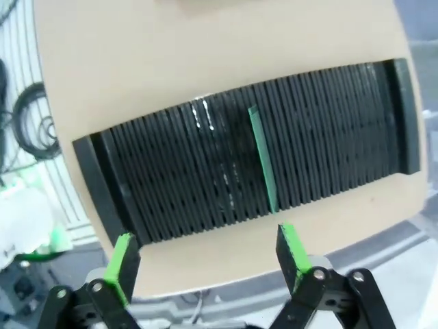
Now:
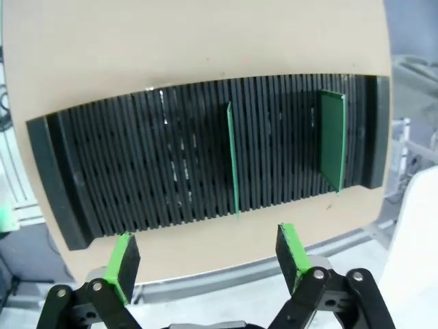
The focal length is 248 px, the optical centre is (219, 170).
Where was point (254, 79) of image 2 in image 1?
[276, 81]
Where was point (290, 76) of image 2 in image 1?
[309, 73]
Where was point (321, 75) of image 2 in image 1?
[340, 68]
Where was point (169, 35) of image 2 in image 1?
[192, 53]
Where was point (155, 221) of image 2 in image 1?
[200, 225]
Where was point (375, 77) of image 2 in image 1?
[392, 61]
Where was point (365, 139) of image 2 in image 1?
[396, 125]
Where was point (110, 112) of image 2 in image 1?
[148, 127]
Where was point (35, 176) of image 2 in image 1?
[85, 193]
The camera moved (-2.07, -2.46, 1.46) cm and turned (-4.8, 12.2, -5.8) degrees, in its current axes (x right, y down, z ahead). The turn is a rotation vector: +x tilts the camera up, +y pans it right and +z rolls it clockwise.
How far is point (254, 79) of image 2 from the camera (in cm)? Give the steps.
Same point in image 1: (276, 81)
Lens distortion: too large to triangulate
Estimated depth ≈ 27.9 cm
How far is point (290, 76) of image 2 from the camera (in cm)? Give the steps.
Same point in image 1: (309, 73)
Lens distortion: too large to triangulate
Estimated depth ≈ 28.6 cm
